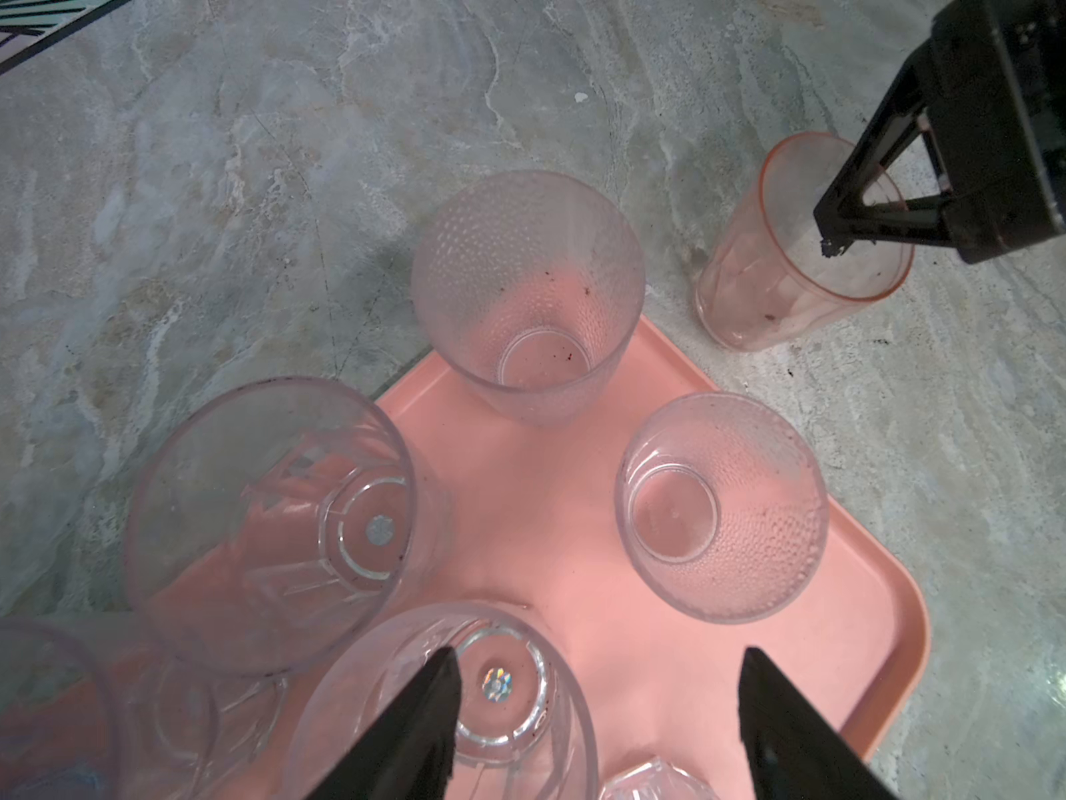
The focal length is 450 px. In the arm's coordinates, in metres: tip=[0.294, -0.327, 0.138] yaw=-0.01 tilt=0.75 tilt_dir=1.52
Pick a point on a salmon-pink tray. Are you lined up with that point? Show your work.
Salmon-pink tray: at (538, 554)
Where the gripper would land if it went straight down: (589, 597)
Offset right in the picture: about -0.025 m
Offset up in the picture: about 0.019 m
Picture right, in the arm's axes = (cos(yaw), sin(yaw)) = (cos(-0.01), sin(-0.01)) = (1.000, -0.010)
Picture up, in the arm's axes = (-sin(yaw), cos(yaw)) = (0.010, 1.000)
Move = offset right * picture right + offset up * picture up = -0.025 * (1.000, -0.010) + 0.019 * (0.010, 1.000) = (-0.025, 0.019) m
Goal = tip + move = (0.294, -0.327) + (-0.025, 0.019) = (0.269, -0.308) m
Length of the move = sqrt((-0.025)^2 + 0.019^2) = 0.031 m
Lined up (within 0.02 m)? 0.031 >= 0.02, so no
